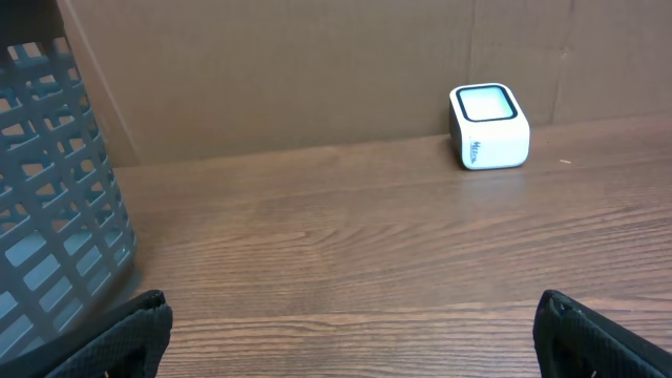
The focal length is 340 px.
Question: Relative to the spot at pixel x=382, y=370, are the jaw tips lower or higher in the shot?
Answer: higher

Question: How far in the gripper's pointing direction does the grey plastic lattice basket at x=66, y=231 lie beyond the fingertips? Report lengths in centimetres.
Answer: 15.7

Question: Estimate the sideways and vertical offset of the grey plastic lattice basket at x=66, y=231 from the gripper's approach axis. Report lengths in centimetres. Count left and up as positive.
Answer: +21.7, -7.6

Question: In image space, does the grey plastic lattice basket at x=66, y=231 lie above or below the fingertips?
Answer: above

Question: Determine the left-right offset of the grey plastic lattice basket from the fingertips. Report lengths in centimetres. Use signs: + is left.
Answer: +21.7

